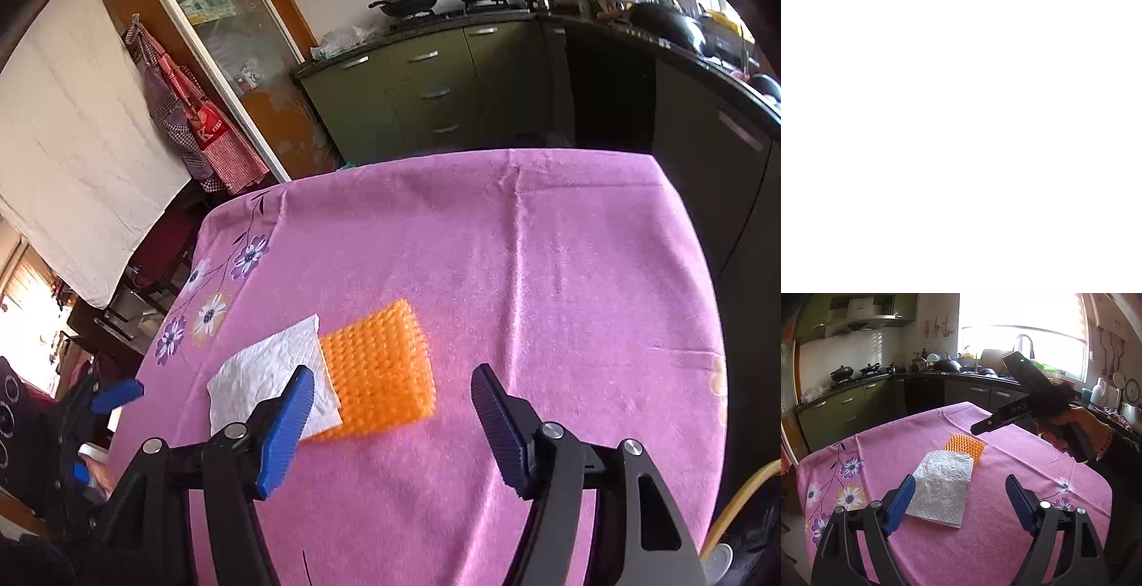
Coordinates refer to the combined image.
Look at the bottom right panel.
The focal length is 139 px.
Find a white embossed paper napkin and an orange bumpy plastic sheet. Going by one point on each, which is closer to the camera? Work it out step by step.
White embossed paper napkin: at (942, 486), depth ≈ 18.8 cm
Orange bumpy plastic sheet: at (965, 447), depth ≈ 26.5 cm
Comparison: 18.8 < 26.5
Closer: white embossed paper napkin
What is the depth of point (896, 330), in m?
1.53
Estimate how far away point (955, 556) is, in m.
0.12
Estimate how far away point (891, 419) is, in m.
1.67
